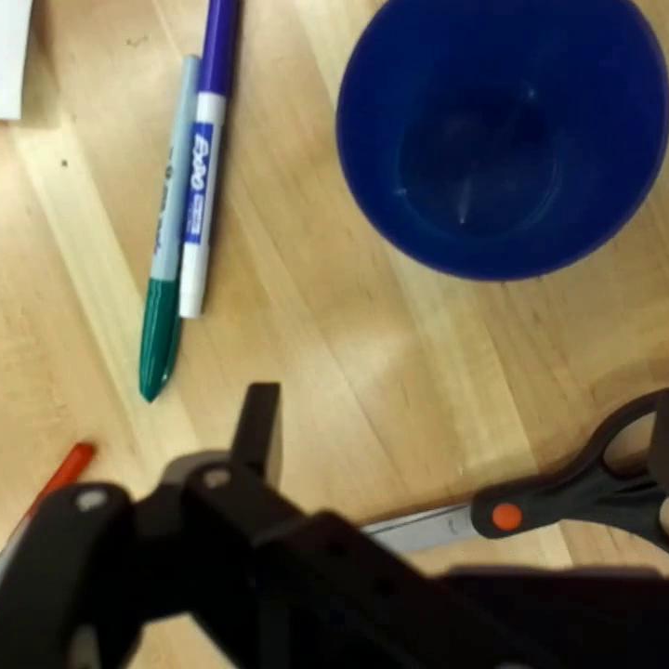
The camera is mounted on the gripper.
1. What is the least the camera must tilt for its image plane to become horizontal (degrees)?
12
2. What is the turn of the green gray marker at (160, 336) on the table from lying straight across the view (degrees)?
83
